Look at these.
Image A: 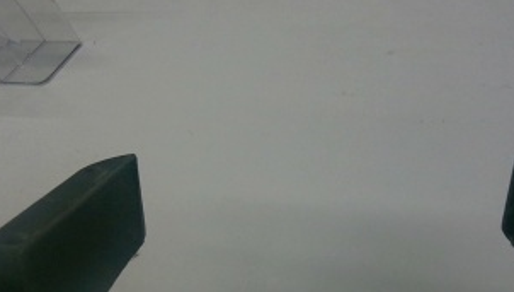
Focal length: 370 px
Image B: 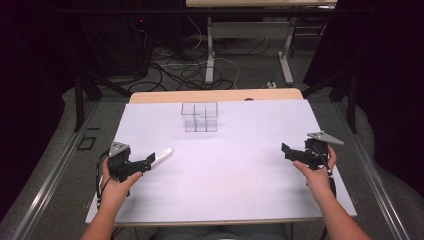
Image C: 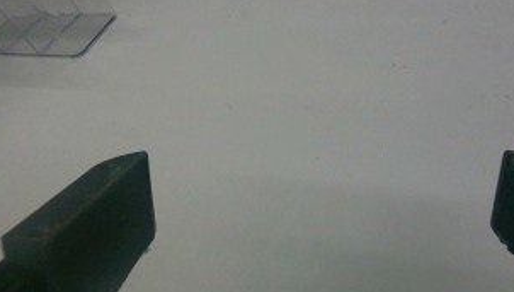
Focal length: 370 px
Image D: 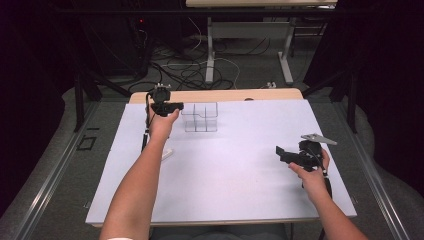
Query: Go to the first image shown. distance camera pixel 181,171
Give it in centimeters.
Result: 22.5 centimeters
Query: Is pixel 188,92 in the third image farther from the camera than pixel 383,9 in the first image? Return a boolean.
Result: false
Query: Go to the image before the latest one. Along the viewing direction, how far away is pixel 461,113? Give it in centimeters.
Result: 18.5 centimeters
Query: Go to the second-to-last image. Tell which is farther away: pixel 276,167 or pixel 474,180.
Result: pixel 276,167
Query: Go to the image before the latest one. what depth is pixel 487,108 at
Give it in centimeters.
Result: 18.3 centimeters
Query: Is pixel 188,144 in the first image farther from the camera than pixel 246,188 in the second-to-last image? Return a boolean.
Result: true
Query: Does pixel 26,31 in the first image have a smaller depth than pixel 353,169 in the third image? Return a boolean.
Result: false
